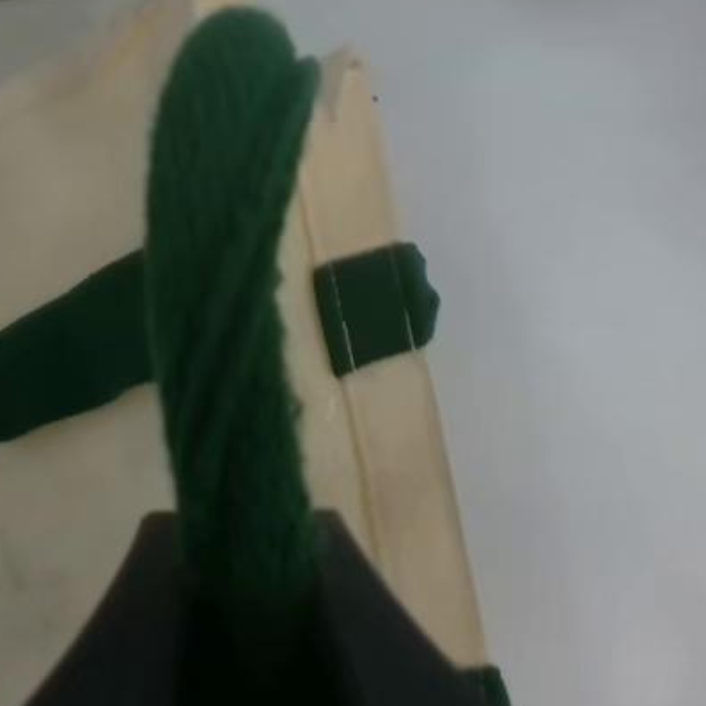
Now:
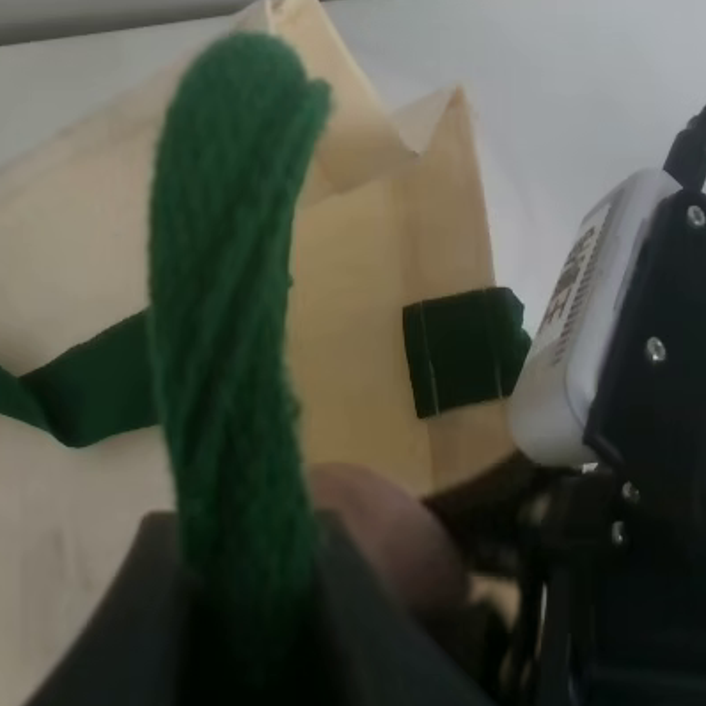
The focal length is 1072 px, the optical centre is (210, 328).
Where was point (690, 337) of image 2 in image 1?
moved
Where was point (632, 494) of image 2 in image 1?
moved
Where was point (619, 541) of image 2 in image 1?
moved
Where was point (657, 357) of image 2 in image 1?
moved
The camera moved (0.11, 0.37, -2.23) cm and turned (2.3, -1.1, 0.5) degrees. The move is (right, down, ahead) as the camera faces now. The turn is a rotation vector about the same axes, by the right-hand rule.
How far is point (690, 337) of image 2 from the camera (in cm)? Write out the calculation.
Match in image 1: it moved, so can't triangulate
Depth ~ 21.9 cm
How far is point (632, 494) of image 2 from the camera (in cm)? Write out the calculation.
Match in image 1: it moved, so can't triangulate
Depth ~ 20.7 cm
